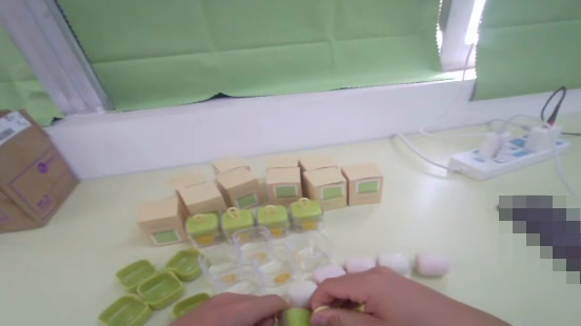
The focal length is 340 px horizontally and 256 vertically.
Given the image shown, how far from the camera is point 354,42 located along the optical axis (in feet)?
2.451

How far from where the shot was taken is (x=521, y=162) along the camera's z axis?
1.920 feet

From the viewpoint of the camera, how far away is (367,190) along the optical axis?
1.675 ft

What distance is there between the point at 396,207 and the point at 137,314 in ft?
1.269

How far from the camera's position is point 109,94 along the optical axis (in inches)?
27.99

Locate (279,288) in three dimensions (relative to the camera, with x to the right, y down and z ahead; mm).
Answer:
(-13, 192, 387)

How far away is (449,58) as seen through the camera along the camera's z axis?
73.6 centimetres

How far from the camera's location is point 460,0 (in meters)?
0.673

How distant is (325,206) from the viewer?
0.501 metres

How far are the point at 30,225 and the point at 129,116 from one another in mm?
296

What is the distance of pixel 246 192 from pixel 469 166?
1.245 feet

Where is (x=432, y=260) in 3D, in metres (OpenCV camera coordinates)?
(0.163, 0.149, 0.389)

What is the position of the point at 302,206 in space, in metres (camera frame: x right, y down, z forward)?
(0.017, 0.080, 0.472)

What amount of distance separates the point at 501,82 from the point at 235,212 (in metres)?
0.662

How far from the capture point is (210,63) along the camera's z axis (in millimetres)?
705

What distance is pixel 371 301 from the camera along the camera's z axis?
0.852 ft

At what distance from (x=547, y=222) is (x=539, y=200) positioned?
3.8cm

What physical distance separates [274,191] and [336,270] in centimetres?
18.5
